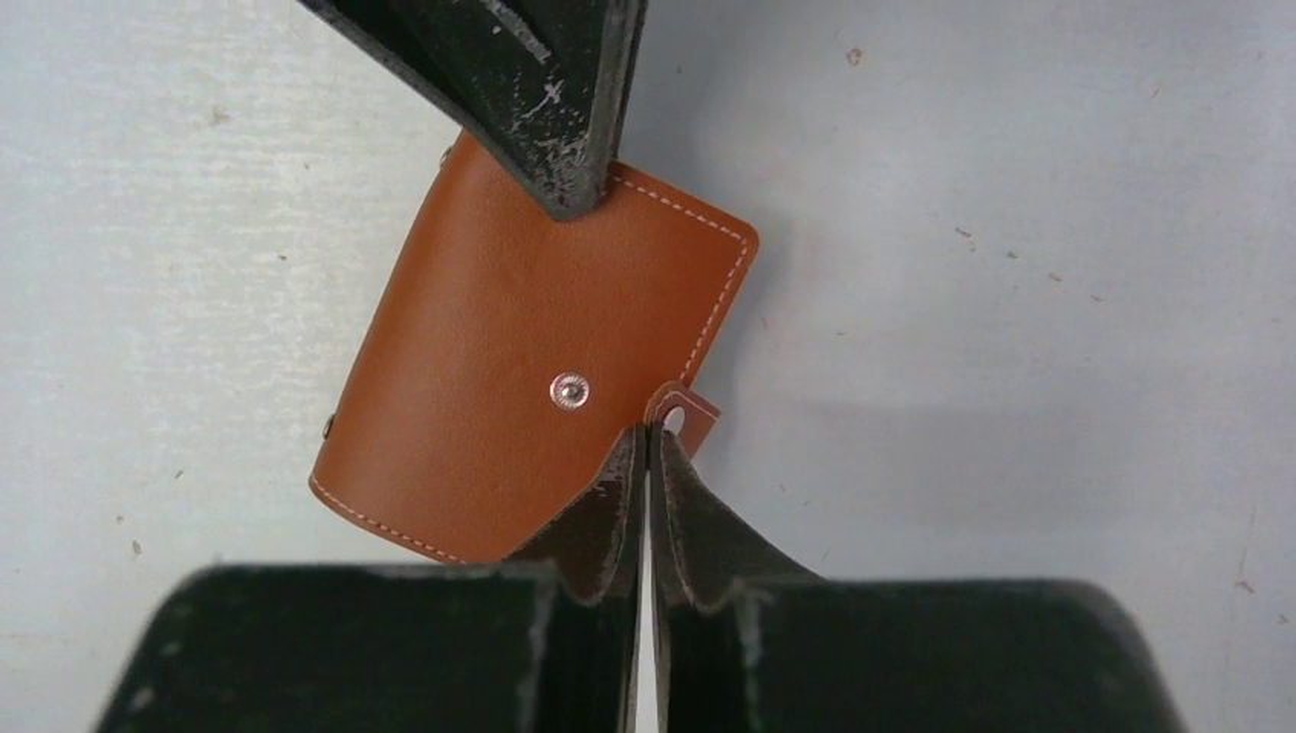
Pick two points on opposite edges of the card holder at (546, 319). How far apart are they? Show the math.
Actual size ≈ 8.3 cm
Edge pixels: (380, 299), (703, 434)
Size in the image = √((703 − 380)² + (434 − 299)²) = 350 px
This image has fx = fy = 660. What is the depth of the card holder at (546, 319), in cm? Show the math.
Distance from the camera = focal length × actual size ÷ size in the image = 660 × 8.3 ÷ 350 = 15.7 cm
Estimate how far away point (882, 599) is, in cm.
3.2
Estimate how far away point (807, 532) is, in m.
0.197
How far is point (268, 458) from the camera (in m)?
0.178
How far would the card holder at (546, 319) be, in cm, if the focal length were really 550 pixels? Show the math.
Distance from the camera = focal length × actual size ÷ size in the image = 550 × 8.3 ÷ 350 = 13.0 cm
